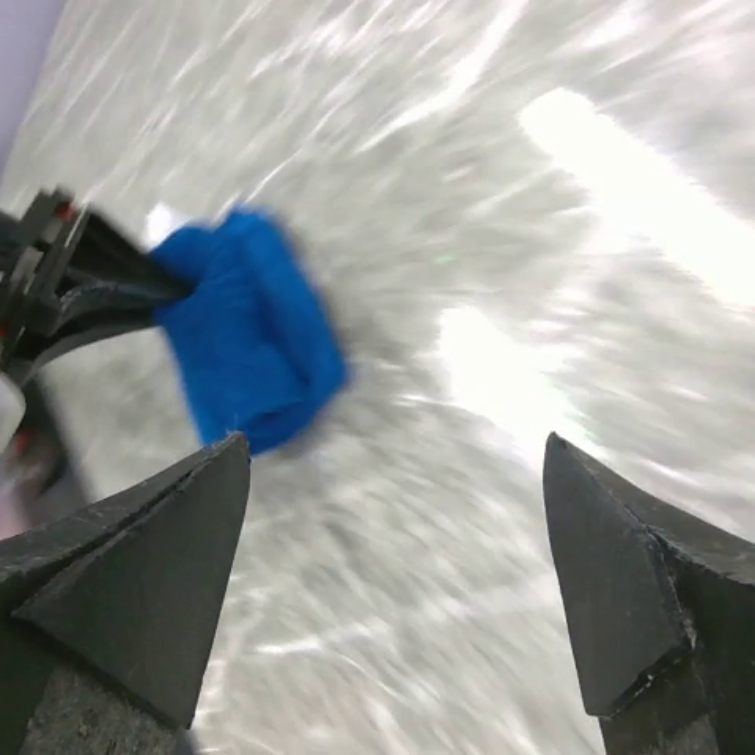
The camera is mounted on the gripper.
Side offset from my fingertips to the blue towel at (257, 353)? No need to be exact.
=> left by 0.09 meters
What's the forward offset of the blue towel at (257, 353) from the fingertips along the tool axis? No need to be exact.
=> 0.16 meters
